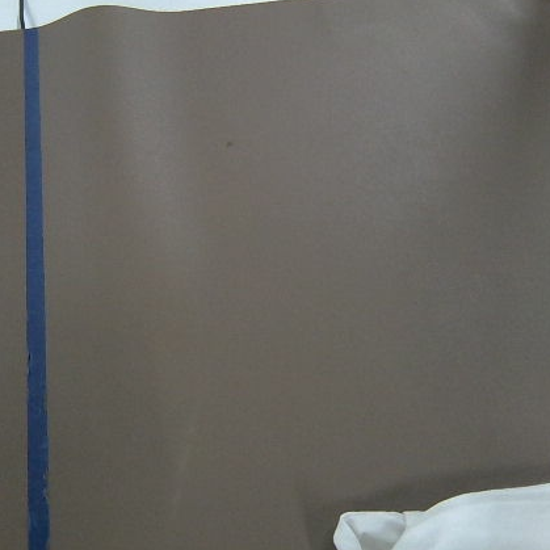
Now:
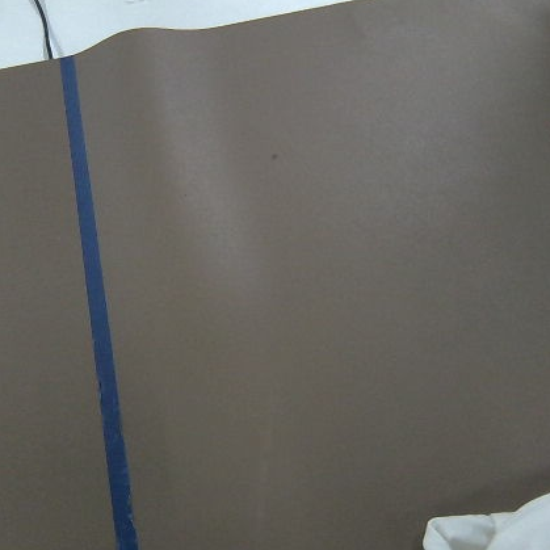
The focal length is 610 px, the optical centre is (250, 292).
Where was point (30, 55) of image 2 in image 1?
[0, 24]
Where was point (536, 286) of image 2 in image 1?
[473, 291]
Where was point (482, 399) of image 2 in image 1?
[408, 398]
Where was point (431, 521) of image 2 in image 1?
[343, 516]
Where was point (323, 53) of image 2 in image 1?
[288, 45]
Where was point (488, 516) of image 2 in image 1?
[401, 514]
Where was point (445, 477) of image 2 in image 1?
[364, 472]
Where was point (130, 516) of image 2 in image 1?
[46, 490]
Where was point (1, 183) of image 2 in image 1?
out of view
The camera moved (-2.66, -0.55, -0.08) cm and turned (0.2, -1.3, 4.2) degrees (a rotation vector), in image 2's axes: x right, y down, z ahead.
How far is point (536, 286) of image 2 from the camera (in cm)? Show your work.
Match in image 1: (473, 291)
Lens distortion: small
Without the rotation = (473, 291) rotated by (-0.2, 1.3, -4.2) degrees = (488, 276)
Shift in x = 488 - 536 = -48 px
Pixels from centre = 488 - 250 = 238 px
Depth = (focal length · move right - pixels from centre · move ahead) / shift = (610 · (-2.66) - 238 · (-0.08)) / (-48) = (-1622.6 - (-19.04)) / (-48) = -1603.56 / (-48) = 33.4 cm
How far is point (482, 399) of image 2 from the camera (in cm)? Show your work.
Match in image 1: (408, 398)
Lens distortion: small
Without the rotation = (408, 398) rotated by (-0.2, 1.3, -4.2) degrees = (430, 388)
Shift in x = 430 - 482 = -52 px
Pixels from centre = 430 - 250 = 180 px
Depth = (focal length · move right - pixels from centre · move ahead) / shift = (610 · (-2.66) - 180 · (-0.08)) / (-52) = (-1622.6 - (-14.4)) / (-52) = -1608.2 / (-52) = 30.9 cm
